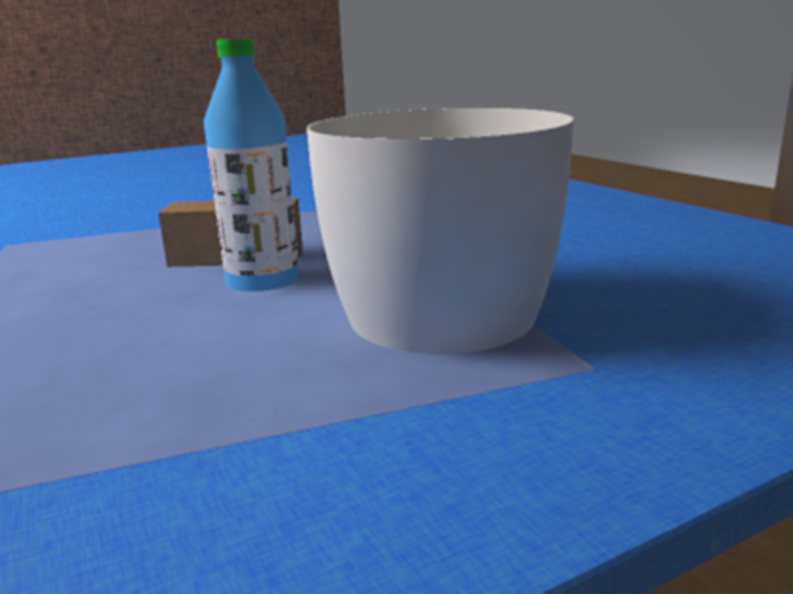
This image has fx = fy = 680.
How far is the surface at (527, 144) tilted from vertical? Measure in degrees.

1 deg

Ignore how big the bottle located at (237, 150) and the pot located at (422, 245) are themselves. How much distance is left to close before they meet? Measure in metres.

0.06 meters

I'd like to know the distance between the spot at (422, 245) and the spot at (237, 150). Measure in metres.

0.22 meters

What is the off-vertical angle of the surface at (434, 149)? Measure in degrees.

0 deg

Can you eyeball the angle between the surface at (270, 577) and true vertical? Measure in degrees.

90 deg

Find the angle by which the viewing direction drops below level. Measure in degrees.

21 deg

